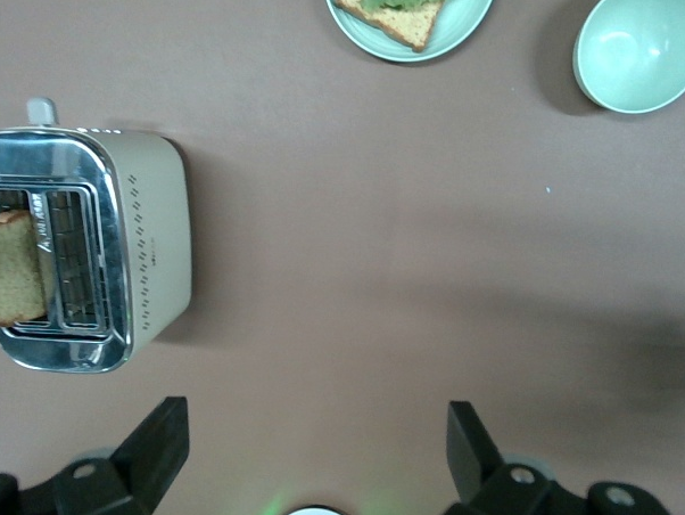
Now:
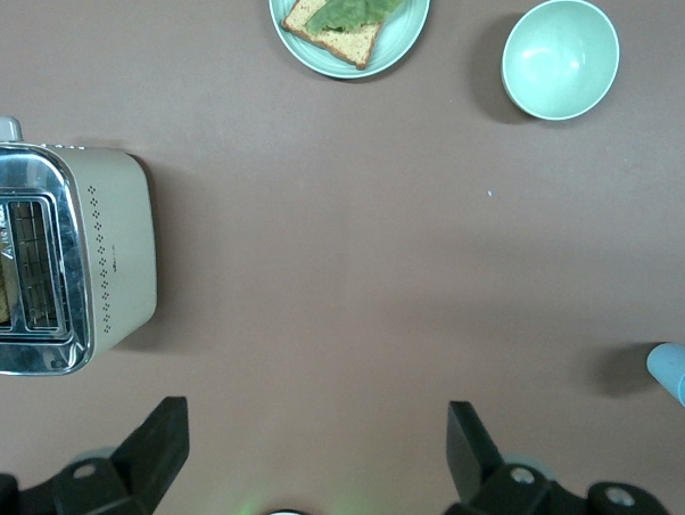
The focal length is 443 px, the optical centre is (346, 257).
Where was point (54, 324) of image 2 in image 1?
[92, 320]
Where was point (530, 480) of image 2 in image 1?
on the gripper
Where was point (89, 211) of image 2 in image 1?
[130, 202]
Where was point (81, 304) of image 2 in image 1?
[121, 302]
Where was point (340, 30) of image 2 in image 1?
[399, 8]
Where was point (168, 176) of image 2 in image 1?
[206, 162]
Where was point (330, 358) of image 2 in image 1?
[369, 356]
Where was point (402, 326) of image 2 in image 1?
[446, 326]
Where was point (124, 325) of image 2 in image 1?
[161, 320]
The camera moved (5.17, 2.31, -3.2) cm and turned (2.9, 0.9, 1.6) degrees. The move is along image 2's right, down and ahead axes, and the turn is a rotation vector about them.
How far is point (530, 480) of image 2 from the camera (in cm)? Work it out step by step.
Same point in image 1: it moves with the camera, so can't triangulate
Depth ≈ 10.4 cm
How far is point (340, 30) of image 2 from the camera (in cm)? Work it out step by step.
Same point in image 1: (399, 8)
Lens distortion: small
Without the rotation = (399, 8) rotated by (-2.9, -0.9, -1.6) degrees = (384, 36)
Shift in x = 384 − 340 = 44 px
Pixels from centre = 384 − 346 = 38 px
Depth = (focal length × move right − pixels from centre × move ahead) / shift = (443 × 5.17 − 38 × (-3.2)) / 44 = (2290.31 − (-121.6)) / 44 = 2411.91 / 44 = 54.8 cm
